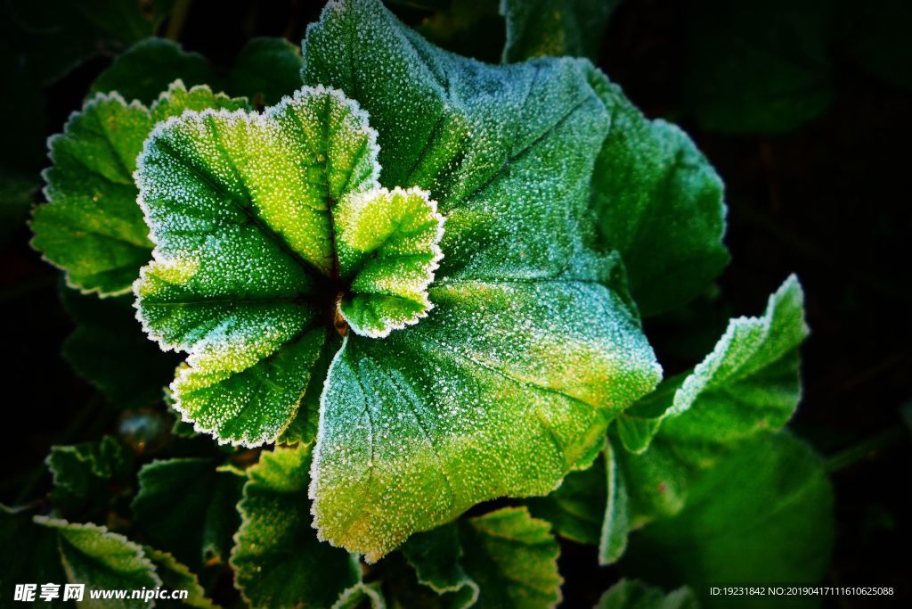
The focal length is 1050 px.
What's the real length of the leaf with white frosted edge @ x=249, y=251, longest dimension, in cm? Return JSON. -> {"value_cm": 3.9}
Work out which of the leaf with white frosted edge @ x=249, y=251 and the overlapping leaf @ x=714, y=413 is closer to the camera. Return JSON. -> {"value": "leaf with white frosted edge"}
